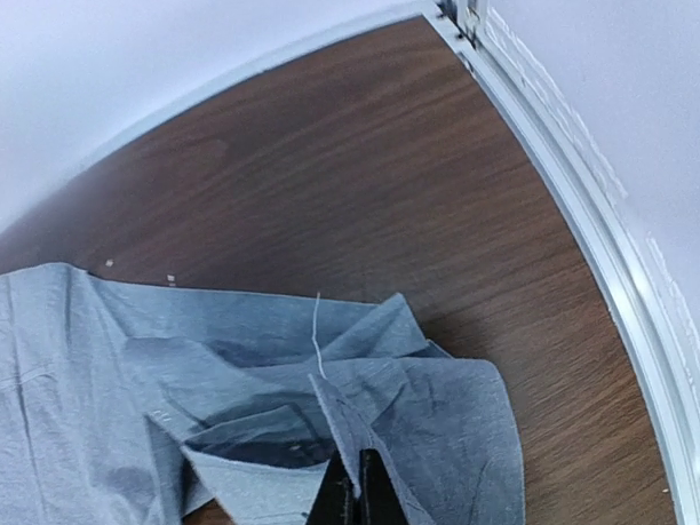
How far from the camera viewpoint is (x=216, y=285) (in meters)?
0.207

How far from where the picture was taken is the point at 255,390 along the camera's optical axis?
14.5 centimetres

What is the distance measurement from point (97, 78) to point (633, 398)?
0.402 meters

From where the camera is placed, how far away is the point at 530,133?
212 millimetres

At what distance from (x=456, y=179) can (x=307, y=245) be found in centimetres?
8.8

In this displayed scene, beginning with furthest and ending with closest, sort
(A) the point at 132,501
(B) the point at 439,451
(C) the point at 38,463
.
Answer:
(C) the point at 38,463
(A) the point at 132,501
(B) the point at 439,451

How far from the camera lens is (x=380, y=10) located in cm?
26.7

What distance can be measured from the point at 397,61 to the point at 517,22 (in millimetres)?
103

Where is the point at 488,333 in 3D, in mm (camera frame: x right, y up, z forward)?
(66, -33, 173)

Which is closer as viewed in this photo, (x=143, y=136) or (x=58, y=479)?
(x=58, y=479)

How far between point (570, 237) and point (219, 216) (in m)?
0.197

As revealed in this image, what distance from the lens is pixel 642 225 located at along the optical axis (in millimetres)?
197

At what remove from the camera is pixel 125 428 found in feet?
0.621

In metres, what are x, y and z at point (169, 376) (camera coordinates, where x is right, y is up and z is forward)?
(-0.076, -0.048, 0.146)

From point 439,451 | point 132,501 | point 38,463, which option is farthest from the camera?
point 38,463

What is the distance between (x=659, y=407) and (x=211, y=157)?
0.303 metres

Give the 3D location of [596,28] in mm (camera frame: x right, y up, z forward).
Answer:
(140, 132, 161)

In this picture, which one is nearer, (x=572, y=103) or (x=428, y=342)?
(x=428, y=342)

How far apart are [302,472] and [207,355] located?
0.200ft

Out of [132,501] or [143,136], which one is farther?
[143,136]

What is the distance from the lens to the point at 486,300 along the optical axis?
0.178 metres

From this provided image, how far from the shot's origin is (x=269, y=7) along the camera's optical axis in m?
0.239

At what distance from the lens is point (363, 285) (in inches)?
7.56
